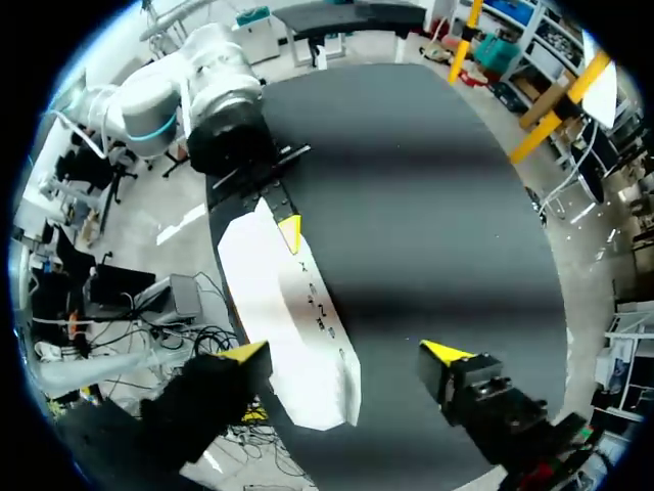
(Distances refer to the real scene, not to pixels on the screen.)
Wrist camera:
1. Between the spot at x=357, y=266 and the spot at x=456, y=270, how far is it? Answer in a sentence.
The real-world distance between the spot at x=456, y=270 and the spot at x=357, y=266 is approximately 17.3 cm.
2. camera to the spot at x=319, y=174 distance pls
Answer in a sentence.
The camera sees the spot at x=319, y=174 at a depth of 37.2 cm.
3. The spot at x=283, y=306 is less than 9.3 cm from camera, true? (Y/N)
N.
